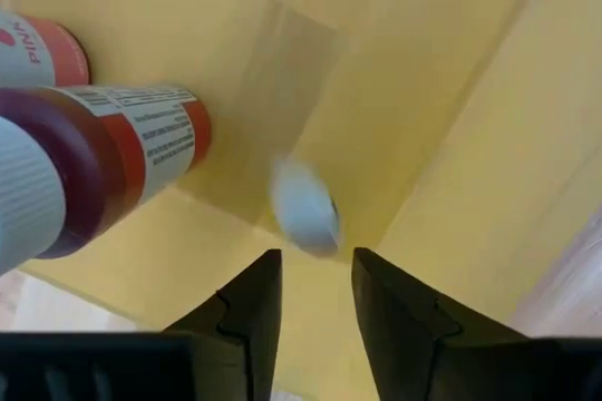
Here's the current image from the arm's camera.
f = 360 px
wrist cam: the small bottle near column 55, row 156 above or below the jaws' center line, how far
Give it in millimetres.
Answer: 40 millimeters up
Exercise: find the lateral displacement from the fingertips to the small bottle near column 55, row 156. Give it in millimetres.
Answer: 56 millimeters to the left
